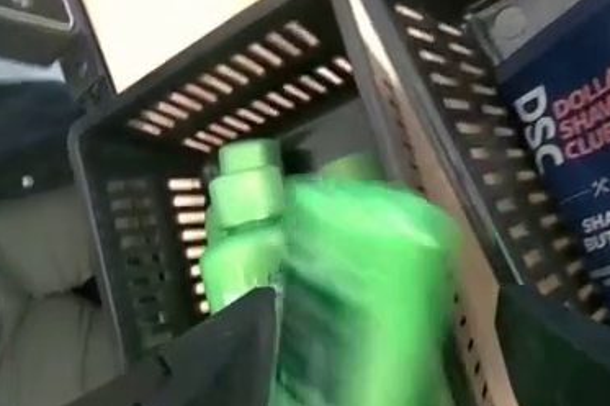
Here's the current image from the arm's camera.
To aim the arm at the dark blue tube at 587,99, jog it 0.05m to the right and 0.04m up.
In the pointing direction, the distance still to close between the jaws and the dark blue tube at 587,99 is 0.04m.
